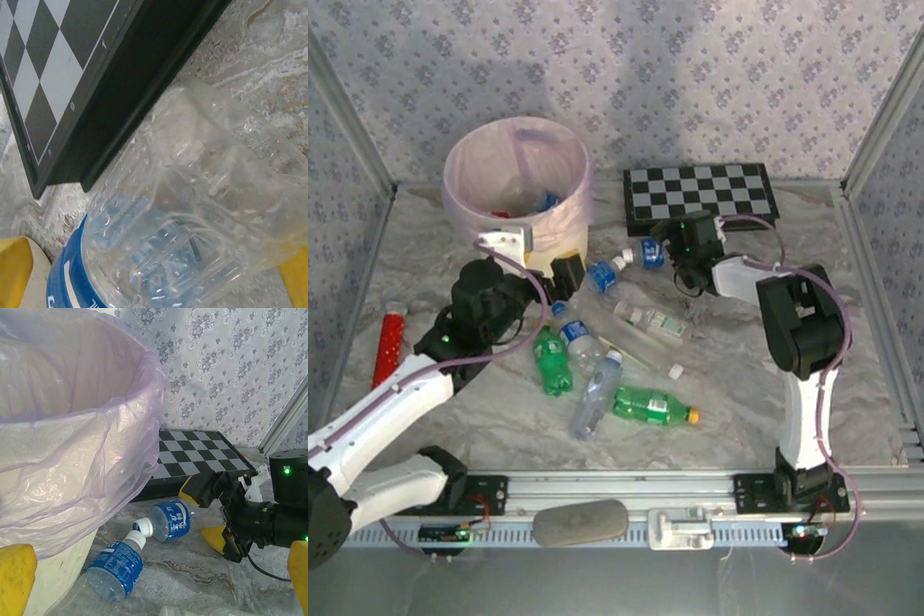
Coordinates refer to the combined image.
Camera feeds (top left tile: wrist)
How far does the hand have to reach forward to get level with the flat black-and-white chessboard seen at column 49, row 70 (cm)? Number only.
10
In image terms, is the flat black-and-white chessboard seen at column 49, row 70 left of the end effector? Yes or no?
yes
